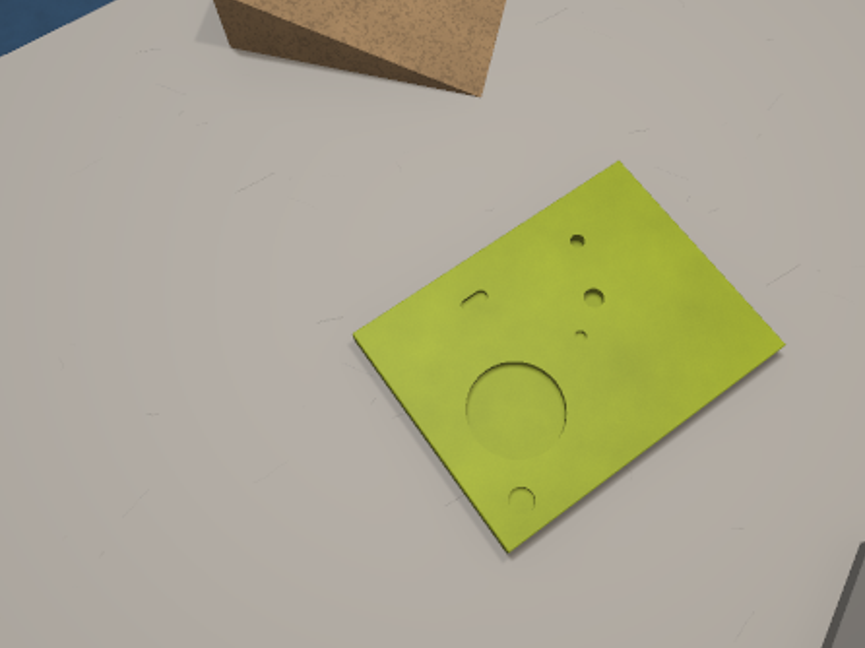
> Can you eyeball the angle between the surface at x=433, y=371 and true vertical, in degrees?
approx. 90 deg
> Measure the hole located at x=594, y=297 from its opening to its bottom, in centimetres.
approx. 0.6 cm
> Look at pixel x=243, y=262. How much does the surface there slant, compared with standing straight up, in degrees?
approx. 90 deg
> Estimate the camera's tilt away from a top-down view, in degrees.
approx. 21 deg
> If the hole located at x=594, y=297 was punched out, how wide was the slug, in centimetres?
approx. 1.0 cm
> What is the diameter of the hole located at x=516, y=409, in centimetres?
approx. 4.7 cm
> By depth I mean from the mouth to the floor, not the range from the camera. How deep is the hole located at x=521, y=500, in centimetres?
approx. 0.3 cm
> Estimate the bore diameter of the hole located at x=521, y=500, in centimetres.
approx. 1.2 cm
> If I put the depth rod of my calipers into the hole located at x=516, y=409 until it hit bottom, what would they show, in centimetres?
approx. 0.5 cm
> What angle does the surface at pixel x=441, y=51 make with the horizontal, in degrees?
approx. 16 deg
